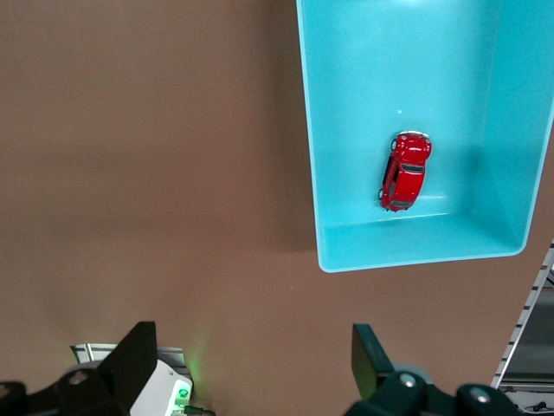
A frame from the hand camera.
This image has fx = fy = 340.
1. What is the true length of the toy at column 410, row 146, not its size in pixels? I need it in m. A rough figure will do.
Around 0.11m long.
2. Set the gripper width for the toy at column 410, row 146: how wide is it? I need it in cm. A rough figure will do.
Just about 5cm.
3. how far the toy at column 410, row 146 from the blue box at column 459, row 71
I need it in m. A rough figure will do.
0.10m or so.
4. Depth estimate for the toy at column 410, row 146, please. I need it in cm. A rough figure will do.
42cm, roughly.
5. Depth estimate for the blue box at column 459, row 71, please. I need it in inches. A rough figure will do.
Roughly 16in.
